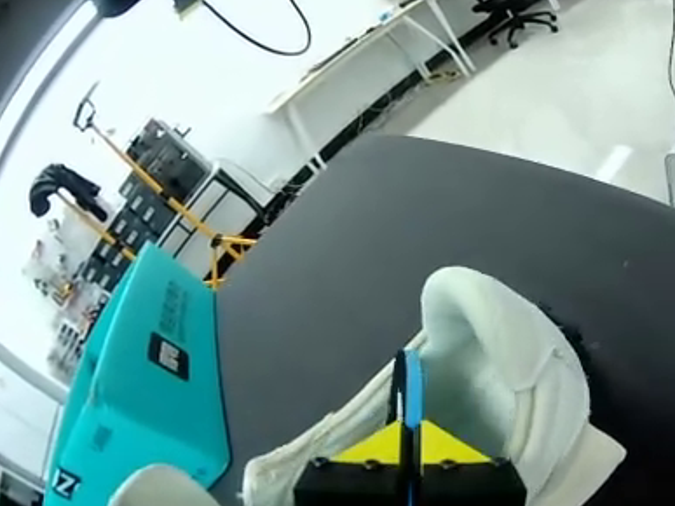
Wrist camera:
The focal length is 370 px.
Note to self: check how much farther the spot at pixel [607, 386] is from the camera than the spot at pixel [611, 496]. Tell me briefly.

Roughly 0.037 m farther from the camera.

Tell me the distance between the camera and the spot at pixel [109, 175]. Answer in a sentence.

That's 2.462 m.

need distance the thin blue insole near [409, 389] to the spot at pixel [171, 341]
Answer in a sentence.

That's roughly 0.386 m.

